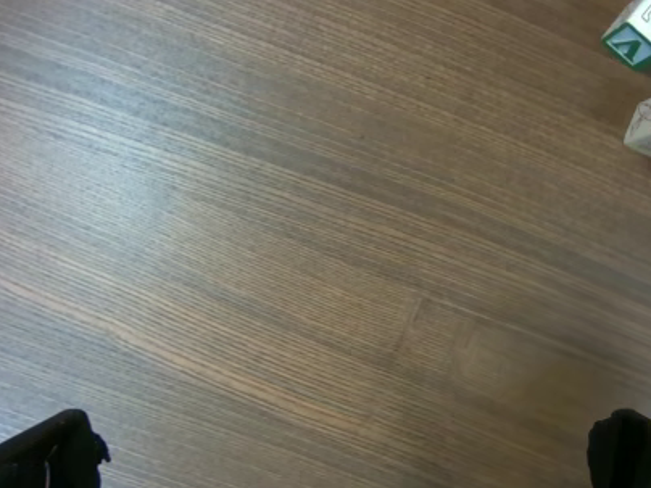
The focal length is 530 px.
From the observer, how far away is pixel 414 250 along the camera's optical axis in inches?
12.68

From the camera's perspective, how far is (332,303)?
320mm

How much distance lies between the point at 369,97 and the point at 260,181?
8.5 cm

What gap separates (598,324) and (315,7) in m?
0.27

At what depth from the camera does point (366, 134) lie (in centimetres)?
32.2

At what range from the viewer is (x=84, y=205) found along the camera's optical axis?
1.041 ft

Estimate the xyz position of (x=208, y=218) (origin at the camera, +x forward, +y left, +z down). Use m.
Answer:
(0.319, 0.070, -0.015)

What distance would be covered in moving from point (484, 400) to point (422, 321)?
0.209ft

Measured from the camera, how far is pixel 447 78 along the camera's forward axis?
0.32 m

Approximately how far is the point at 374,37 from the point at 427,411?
0.23m

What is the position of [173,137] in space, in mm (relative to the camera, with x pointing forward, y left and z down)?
(319, 91, -64)

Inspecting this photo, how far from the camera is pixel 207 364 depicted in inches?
12.52

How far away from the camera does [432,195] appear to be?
0.32m

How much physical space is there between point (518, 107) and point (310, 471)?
261mm

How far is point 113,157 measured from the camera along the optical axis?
12.53 inches

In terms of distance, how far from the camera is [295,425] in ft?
1.05

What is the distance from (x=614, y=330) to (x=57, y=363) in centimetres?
34.5

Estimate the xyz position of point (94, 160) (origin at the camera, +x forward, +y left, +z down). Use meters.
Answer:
(0.318, 0.137, -0.050)
